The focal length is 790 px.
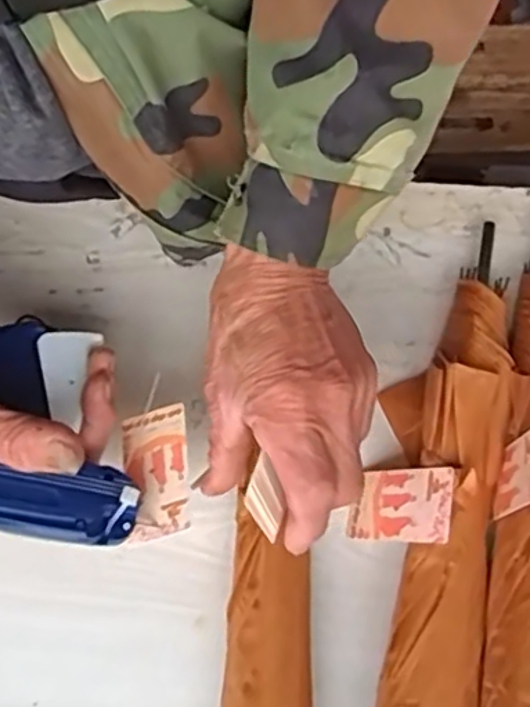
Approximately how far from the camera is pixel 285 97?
0.384m

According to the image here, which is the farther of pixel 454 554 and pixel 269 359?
pixel 454 554

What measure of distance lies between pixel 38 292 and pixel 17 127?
0.582 ft

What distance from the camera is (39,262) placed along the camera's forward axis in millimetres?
553

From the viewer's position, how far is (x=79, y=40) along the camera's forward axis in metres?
0.370

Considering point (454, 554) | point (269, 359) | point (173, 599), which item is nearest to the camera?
point (269, 359)

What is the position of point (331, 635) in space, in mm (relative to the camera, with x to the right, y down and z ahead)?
(38, 158, 452)

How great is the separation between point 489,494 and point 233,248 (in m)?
0.199

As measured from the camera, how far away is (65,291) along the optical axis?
1.775ft

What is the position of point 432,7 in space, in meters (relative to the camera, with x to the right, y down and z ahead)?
(0.080, -0.165, 0.368)

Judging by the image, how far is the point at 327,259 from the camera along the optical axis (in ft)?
1.382

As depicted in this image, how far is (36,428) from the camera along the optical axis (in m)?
0.395

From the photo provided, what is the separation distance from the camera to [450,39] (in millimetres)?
379

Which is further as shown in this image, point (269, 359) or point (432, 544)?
point (432, 544)

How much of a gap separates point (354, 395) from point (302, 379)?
3.1 centimetres

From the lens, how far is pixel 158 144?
402 mm

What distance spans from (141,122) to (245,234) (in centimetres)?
7.6

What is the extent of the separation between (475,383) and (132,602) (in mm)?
234

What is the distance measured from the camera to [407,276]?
0.532 metres

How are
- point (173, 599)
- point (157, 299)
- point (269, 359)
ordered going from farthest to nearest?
1. point (157, 299)
2. point (173, 599)
3. point (269, 359)

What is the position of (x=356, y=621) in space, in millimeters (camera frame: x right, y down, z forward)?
(52, 151, 455)

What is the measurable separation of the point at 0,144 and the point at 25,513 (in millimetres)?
183

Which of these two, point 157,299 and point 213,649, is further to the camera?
point 157,299
